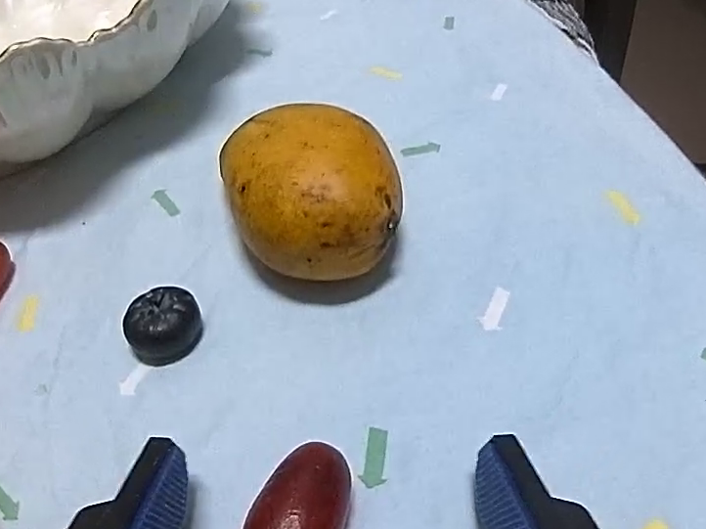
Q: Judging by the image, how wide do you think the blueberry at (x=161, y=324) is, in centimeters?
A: 2.2 cm
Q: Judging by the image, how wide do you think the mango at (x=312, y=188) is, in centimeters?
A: 4.6 cm
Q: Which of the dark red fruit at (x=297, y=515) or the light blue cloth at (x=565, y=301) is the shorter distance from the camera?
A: The dark red fruit
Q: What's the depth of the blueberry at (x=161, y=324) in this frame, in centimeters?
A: 15.2 cm
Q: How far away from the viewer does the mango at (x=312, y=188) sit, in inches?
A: 5.8 in
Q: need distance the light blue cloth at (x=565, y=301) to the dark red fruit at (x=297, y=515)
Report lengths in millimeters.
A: 93 mm
